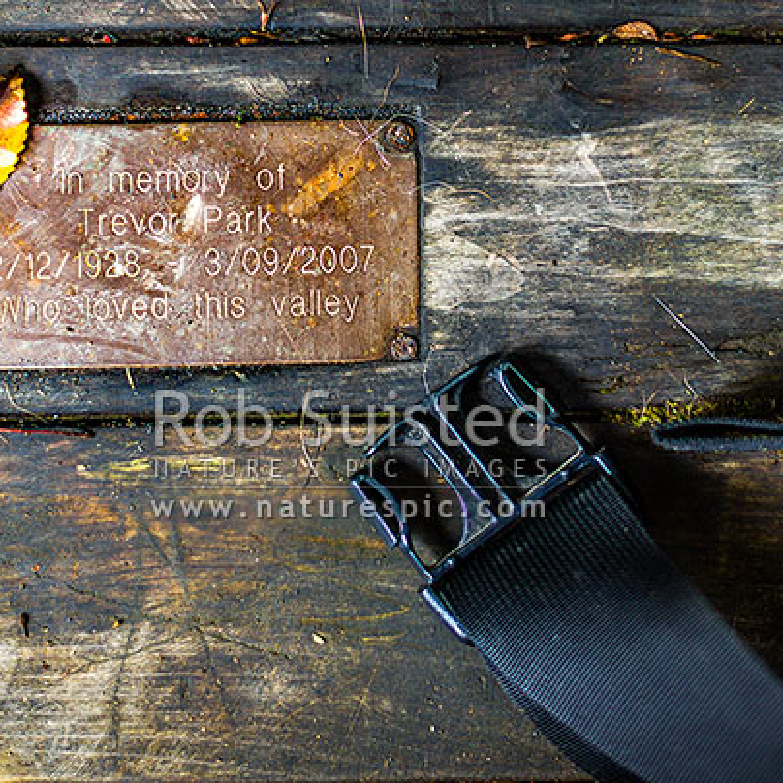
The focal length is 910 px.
What's the camera's distance to the metal buckle at pixel (468, 473) in cm? A rough figure will do.
22 cm or so.
How far is the point at (187, 359) from me, looking through this camera in cm? A rough figure will do.
Roughly 22 cm.
What's the depth to the memorial plaque at pixel (190, 249) in cm? A rough figure will do.
I'd say 22 cm.
